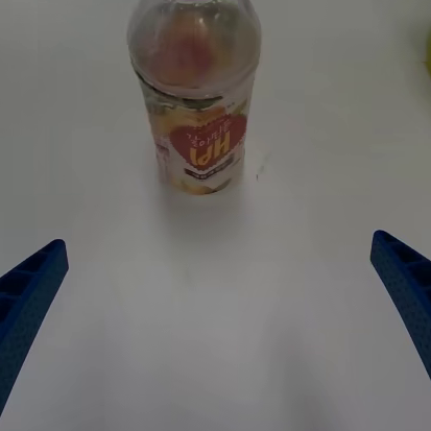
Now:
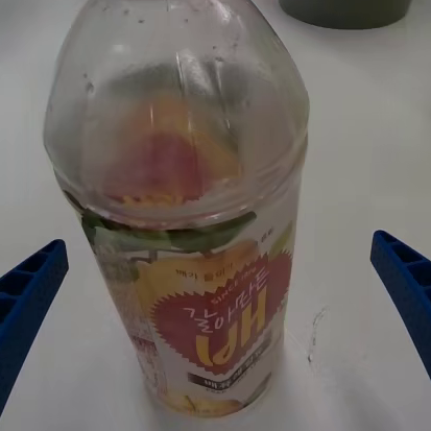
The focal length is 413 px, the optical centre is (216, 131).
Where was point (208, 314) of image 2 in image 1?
[197, 138]
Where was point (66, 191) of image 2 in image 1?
[136, 71]
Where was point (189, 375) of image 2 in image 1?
[185, 169]
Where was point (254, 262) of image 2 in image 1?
[222, 116]
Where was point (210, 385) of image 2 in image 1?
[195, 176]
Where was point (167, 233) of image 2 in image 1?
[182, 98]
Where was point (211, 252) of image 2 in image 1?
[201, 109]
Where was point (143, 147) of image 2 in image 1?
[176, 62]
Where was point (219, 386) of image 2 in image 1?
[200, 177]
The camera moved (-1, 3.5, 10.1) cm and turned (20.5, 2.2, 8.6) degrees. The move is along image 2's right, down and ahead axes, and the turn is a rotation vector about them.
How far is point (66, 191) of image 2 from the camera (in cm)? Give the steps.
Match in image 1: (136, 71)
Lens distortion: small
Corrected for the turn = (136, 71) rotated by (-20.5, -2.2, -8.6) degrees = (121, 235)
Disparity in x = 121 - 66 = 55 px
Pixels from centre = 121 - 216 = -95 px
Depth = (focal length * move right - pixels from centre * move ahead) / disparity = (413 * (-1) - (-95) * 10.1) / 55 = (-413 - (-959.5)) / 55 = 546.5 / 55 = 9.9 cm
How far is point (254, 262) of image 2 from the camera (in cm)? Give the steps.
Match in image 1: (222, 116)
Lens distortion: small
Corrected for the turn = (222, 116) rotated by (-20.5, -2.2, -8.6) degrees = (215, 268)
Disparity in x = 215 - 254 = -39 px
Pixels from centre = 215 - 216 = -1 px
Depth = (focal length * move right - pixels from centre * move ahead) / disparity = (413 * (-1) - (-1) * 10.1) / (-39) = (-413 - (-10.1)) / (-39) = -402.9 / (-39) = 10.3 cm
